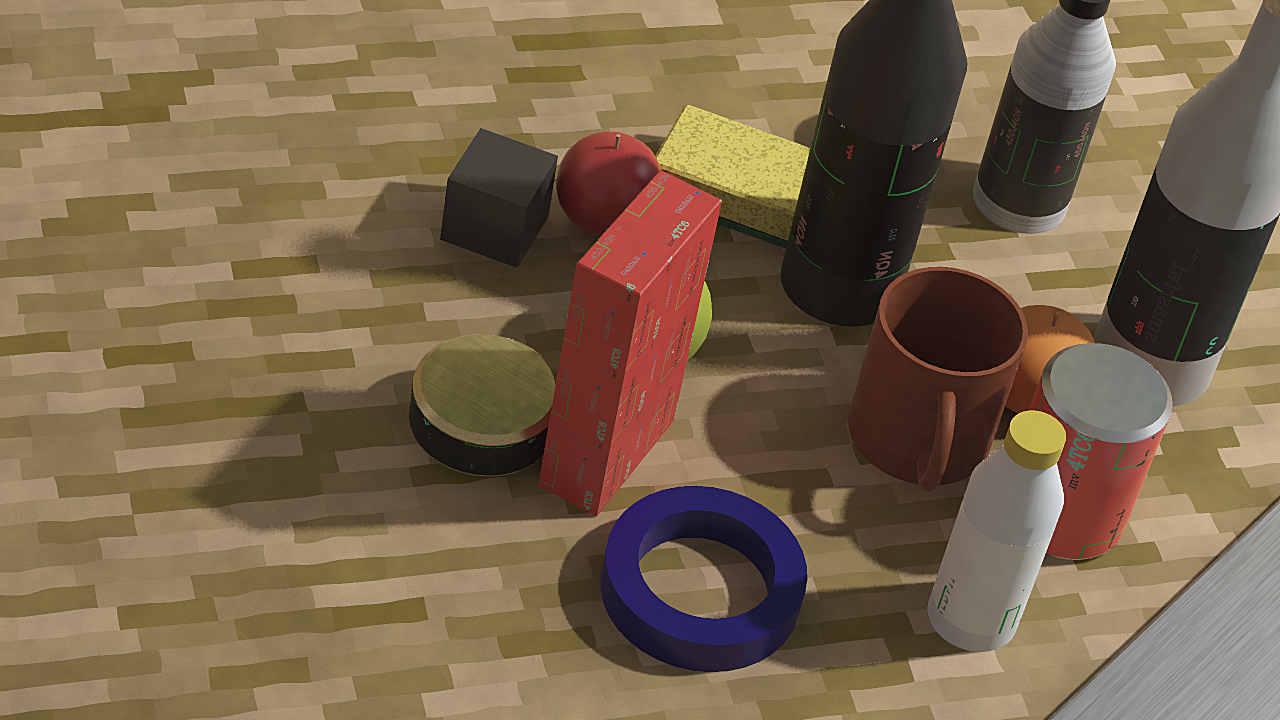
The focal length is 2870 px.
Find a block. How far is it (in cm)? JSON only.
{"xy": [498, 197], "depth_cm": 171.0}
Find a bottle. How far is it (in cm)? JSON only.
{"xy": [1000, 537], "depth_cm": 151.9}
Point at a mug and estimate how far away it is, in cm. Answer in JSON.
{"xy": [926, 401], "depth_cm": 161.9}
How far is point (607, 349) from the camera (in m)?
1.526
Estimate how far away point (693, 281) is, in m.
1.570
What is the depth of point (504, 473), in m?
1.622
